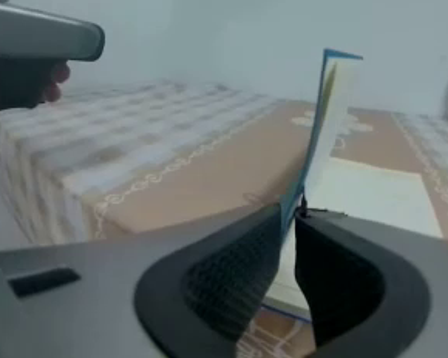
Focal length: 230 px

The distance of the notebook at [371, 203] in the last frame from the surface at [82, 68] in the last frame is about 81.2 cm.
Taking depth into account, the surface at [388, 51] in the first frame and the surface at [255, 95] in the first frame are 43.1 cm apart.
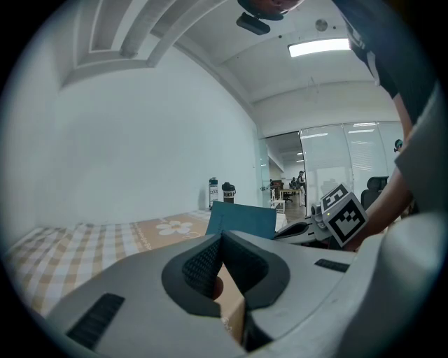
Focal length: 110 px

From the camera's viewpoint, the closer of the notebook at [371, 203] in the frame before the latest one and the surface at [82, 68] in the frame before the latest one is the notebook at [371, 203] in the frame before the latest one.
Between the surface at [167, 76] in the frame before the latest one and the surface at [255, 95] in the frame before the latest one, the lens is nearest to the surface at [255, 95] in the frame before the latest one.
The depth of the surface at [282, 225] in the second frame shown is 44.6 cm.
